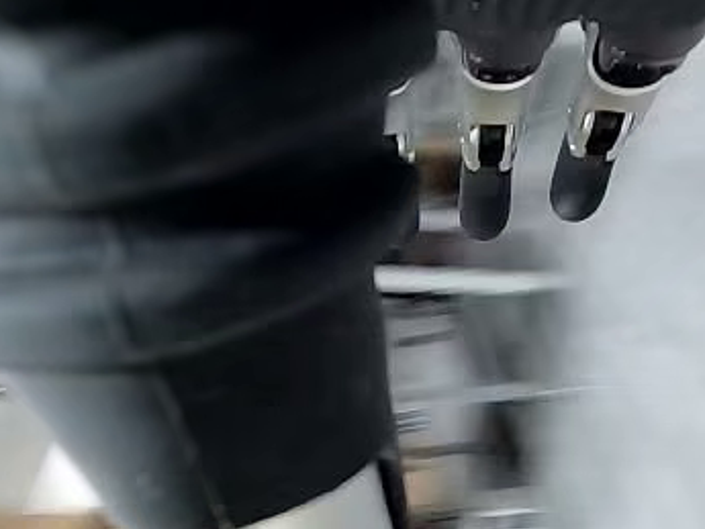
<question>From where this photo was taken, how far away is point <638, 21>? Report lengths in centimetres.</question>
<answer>7.4 cm</answer>
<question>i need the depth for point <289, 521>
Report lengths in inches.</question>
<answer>2.6 in</answer>
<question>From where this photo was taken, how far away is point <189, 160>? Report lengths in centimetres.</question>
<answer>5.0 cm</answer>
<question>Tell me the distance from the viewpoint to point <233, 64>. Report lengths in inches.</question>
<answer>1.9 in</answer>
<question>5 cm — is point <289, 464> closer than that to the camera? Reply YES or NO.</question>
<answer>NO</answer>
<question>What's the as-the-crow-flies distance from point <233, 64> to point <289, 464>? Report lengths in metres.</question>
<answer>0.040 m</answer>
